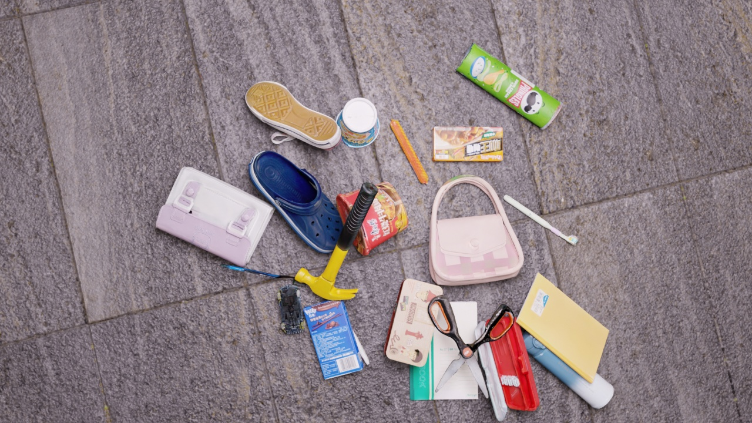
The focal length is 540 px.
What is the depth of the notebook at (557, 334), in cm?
115.1
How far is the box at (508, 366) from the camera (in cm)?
112.8
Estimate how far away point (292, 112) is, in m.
1.08
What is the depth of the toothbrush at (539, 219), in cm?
119.2
